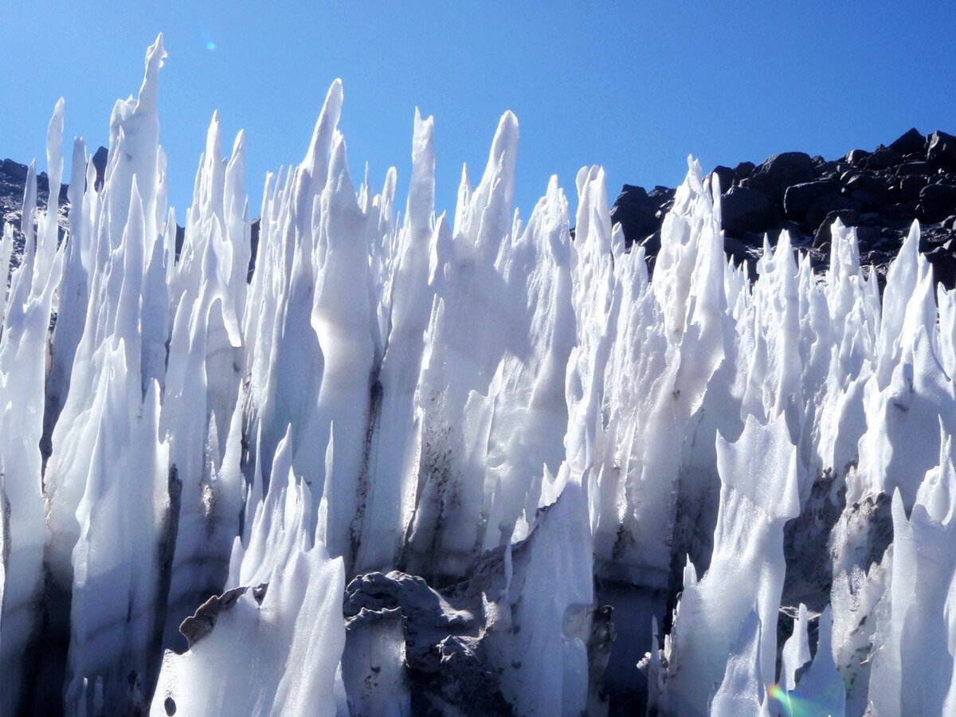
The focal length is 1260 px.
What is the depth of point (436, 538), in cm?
397.4
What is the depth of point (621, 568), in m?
4.06
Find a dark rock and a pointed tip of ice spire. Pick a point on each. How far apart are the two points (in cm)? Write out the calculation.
Dark rock: at (213, 611), depth ≈ 299.0 cm
Pointed tip of ice spire: at (324, 133), depth ≈ 416.7 cm
Offset across the image ≈ 134.8 cm
Depth offset = 416.7 - 299.0 = 117.7 cm
Distance = sqrt(offset across the image^2 + depth offset^2) = sqrt(134.8^2 + 117.7^2) = 179.0 cm
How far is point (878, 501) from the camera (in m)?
3.93
